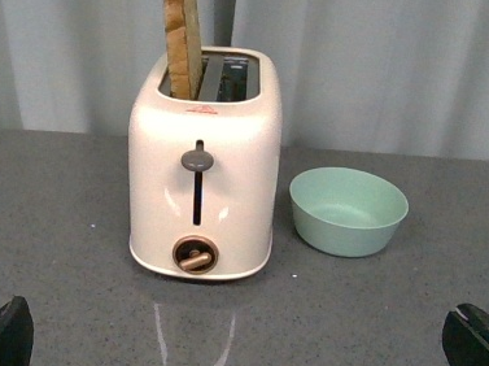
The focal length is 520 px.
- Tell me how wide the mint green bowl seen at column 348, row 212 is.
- 11.4 cm
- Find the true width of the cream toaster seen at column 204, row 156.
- 12.2 cm
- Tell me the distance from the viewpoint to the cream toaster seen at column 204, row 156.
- 38.4 cm
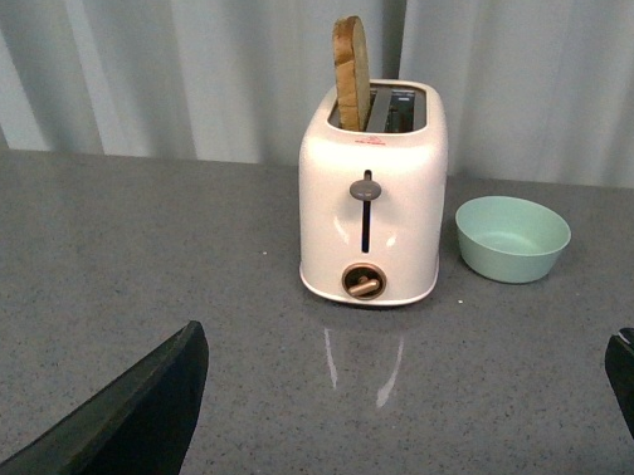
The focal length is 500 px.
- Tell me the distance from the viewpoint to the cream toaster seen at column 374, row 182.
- 38.4 cm
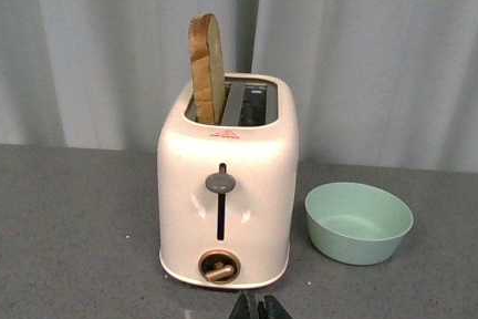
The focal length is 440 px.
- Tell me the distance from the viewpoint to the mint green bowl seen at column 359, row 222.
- 55.4 cm
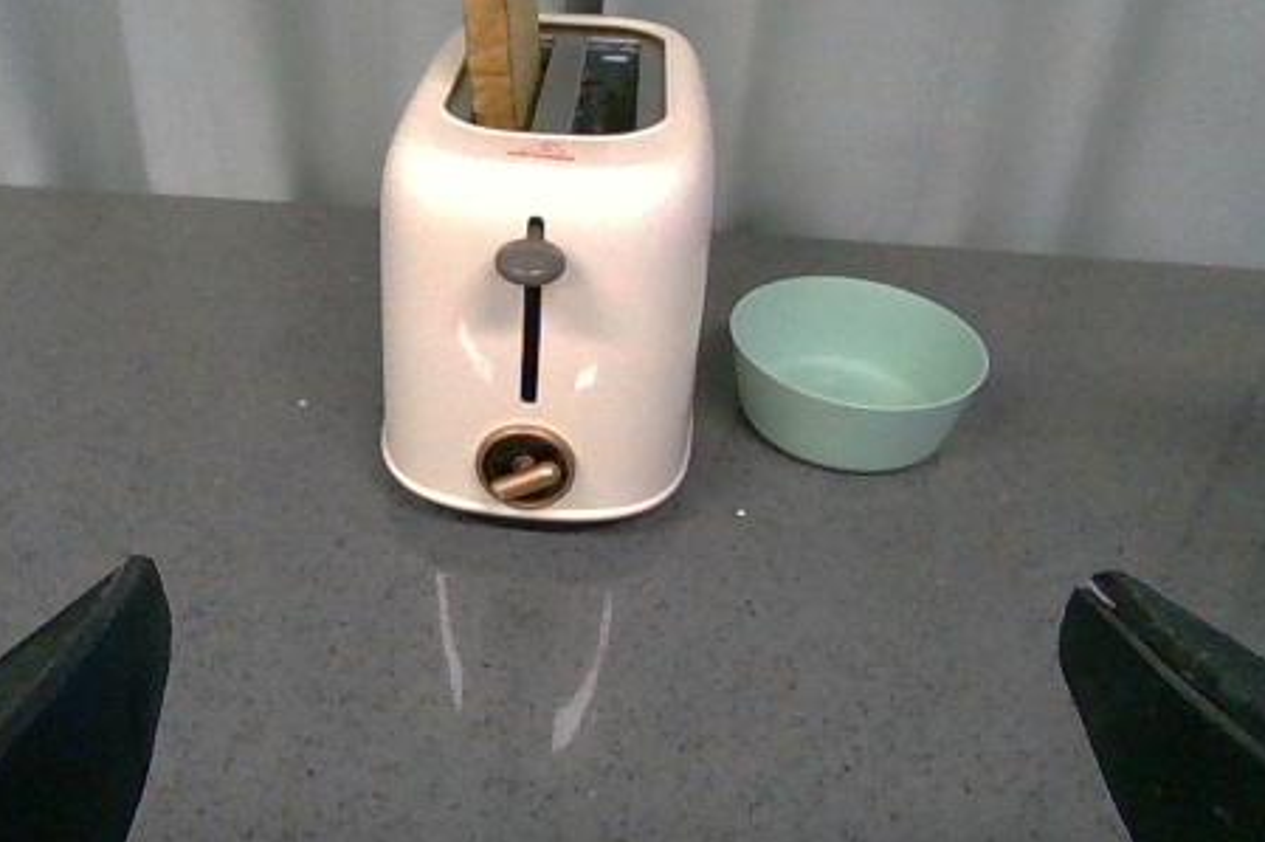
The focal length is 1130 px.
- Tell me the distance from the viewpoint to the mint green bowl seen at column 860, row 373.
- 58.5 cm
